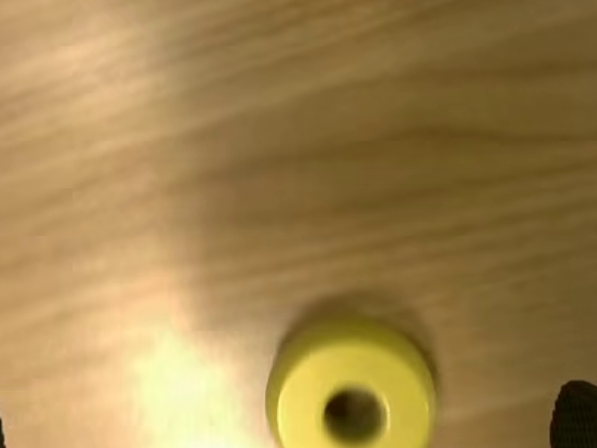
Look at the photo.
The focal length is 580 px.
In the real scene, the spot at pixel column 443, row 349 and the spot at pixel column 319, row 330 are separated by 4 centimeters, point to point.
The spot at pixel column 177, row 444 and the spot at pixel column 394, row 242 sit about 9 centimeters from each other.
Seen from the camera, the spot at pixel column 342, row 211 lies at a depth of 18 centimeters.
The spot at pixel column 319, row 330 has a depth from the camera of 17 centimeters.
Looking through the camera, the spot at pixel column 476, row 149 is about 17 centimeters away.
